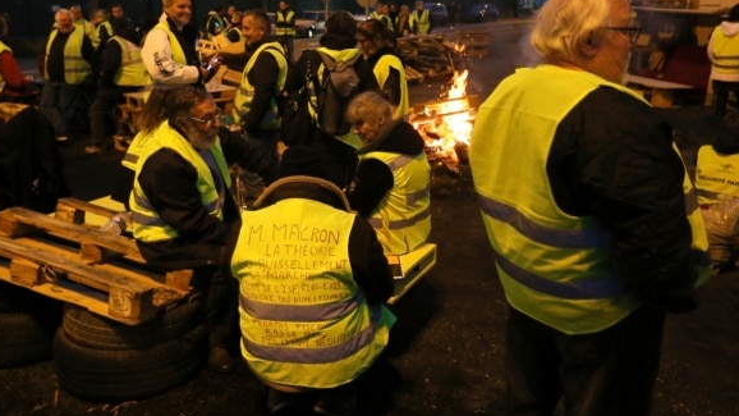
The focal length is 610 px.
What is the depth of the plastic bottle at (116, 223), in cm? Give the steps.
Edges: (104, 233), (128, 212)
True size ≈ 22.4 cm
Size in the image = √((128 - 104)² + (233 - 212)²) = 32 px
Distance from the camera = focal length × true size / size in the image = 610 × 22.4 / 32 = 427.0 cm
